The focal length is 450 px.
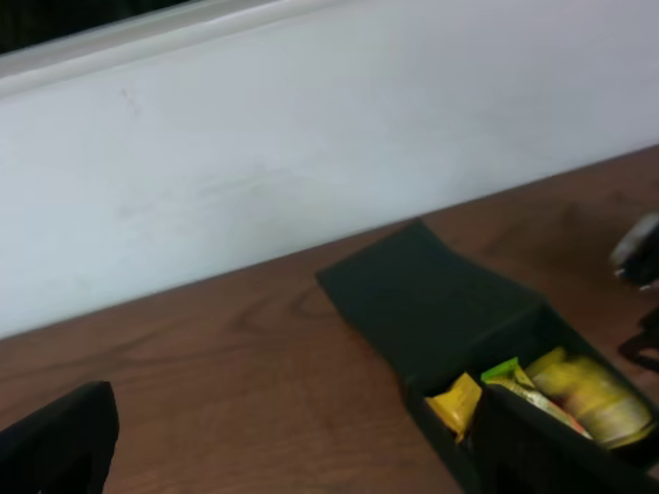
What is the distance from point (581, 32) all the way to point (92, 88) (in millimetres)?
647

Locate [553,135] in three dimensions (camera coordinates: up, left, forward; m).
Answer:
(0.180, -0.357, 0.744)

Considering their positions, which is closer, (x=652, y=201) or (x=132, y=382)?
(x=132, y=382)

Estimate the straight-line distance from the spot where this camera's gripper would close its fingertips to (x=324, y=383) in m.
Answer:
0.526

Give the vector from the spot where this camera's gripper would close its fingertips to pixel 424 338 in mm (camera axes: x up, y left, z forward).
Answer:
(-79, -125, 466)

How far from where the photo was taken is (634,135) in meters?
0.789

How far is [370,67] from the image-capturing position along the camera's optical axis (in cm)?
58.7

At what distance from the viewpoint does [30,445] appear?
0.063 metres

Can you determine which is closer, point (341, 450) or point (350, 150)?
point (341, 450)

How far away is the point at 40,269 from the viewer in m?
0.658

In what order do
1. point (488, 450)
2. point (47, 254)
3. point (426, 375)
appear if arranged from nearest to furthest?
point (488, 450) → point (426, 375) → point (47, 254)

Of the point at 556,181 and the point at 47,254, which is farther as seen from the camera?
the point at 556,181

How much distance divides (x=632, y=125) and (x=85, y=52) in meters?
0.827

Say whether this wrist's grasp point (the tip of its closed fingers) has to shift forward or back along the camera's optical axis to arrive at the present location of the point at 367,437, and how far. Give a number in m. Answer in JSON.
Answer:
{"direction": "forward", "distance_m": 0.457}

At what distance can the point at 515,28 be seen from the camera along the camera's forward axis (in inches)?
23.80

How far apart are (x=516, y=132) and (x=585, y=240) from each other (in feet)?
0.637

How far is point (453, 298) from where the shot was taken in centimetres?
60.2

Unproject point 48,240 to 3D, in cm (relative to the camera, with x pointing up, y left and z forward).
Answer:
(0.9, 41.9, 62.9)

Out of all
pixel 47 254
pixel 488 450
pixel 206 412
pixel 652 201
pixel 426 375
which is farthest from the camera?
pixel 652 201

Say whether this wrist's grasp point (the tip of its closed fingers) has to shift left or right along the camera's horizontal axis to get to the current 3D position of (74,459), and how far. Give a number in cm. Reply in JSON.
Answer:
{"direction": "left", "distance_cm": 3.7}

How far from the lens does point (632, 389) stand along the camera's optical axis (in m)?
0.490

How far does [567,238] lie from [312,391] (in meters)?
0.448

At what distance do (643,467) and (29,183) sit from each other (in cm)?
77.4

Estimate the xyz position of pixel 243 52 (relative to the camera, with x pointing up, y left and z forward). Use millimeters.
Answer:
(235, 104, 531)

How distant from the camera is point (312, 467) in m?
0.536

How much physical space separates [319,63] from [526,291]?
1.269ft

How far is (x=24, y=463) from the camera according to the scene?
2.42 inches
